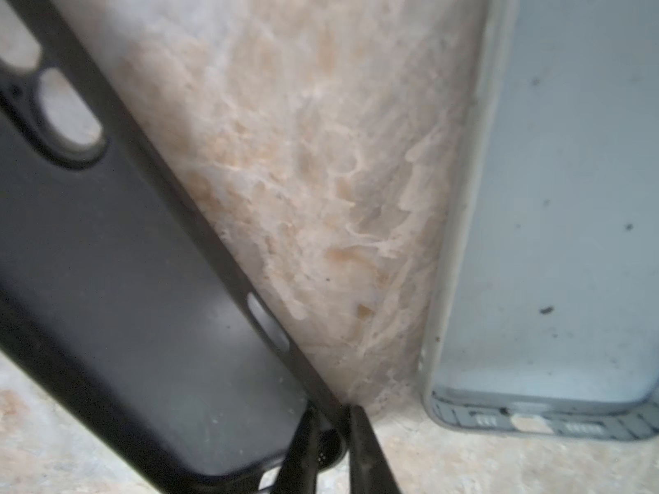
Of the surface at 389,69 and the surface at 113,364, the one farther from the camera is the surface at 113,364.
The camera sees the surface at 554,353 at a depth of 82 mm.
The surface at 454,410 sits 88 mm from the camera.
